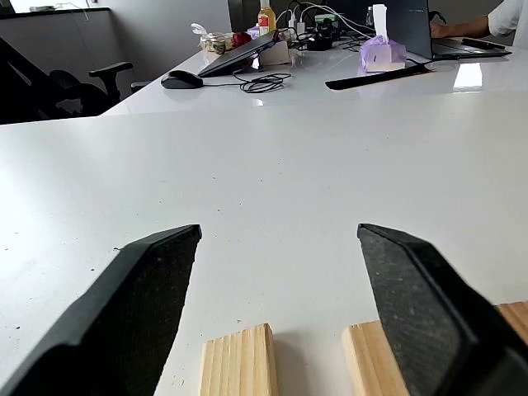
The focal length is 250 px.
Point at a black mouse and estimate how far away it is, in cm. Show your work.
Location: (178, 78)
Endpoints: (162, 79), (202, 79)
Apparent size = 202 - 162 = 40 px
Physical size ≈ 12.0 cm
Depth = focal length * physical size / apparent size = 250 * 12.0 / 40 = 75.0 cm
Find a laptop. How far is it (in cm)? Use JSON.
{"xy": [224, 65], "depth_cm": 77.6}
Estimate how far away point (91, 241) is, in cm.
23.7
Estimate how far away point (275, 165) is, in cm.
32.6
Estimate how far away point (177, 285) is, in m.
0.08
